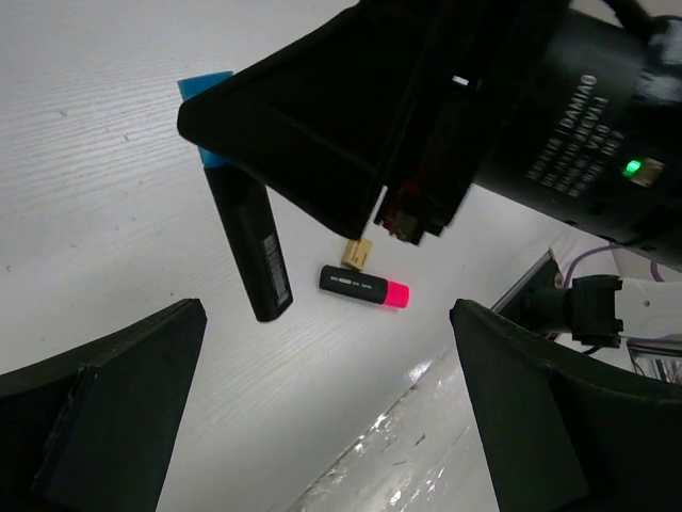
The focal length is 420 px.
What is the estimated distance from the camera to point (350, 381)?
1.359 ft

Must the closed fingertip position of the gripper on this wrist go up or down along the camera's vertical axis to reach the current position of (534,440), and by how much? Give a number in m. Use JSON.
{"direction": "down", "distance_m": 0.022}

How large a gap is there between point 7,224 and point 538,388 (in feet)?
1.043

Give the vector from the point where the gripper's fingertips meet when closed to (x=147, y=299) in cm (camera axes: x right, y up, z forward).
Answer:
(-14.1, -1.2, 16.2)

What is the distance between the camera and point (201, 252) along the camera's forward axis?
1.109 feet

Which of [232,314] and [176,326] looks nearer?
[176,326]

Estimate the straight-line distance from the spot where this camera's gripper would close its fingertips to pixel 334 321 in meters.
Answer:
0.263

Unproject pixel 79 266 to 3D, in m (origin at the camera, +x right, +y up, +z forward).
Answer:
(-0.184, -0.003, 0.287)

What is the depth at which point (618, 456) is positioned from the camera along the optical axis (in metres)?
0.061

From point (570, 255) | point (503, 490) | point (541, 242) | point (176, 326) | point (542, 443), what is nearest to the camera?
point (542, 443)

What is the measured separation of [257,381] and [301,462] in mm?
89

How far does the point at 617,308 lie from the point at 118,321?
505 mm

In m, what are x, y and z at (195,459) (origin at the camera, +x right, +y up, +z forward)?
(-0.116, -0.154, 0.324)

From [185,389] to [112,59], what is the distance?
0.288m

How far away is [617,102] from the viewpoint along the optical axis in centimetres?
10.3

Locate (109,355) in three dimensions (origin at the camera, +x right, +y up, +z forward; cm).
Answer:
(-5.2, -2.1, 9.2)

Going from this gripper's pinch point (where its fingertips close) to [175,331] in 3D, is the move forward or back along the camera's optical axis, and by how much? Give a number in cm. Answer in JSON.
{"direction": "back", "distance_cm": 2.4}

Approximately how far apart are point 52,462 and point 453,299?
0.479 meters

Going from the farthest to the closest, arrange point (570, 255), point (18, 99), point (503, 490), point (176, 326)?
point (570, 255), point (18, 99), point (176, 326), point (503, 490)

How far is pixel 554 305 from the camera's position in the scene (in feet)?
1.804

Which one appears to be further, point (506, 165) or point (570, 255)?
point (570, 255)

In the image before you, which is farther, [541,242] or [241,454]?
[541,242]

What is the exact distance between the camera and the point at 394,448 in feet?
1.448

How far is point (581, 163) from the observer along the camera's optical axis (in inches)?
4.34

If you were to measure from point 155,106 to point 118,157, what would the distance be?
5.1cm

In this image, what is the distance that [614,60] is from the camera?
0.340ft

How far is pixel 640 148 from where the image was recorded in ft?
0.344
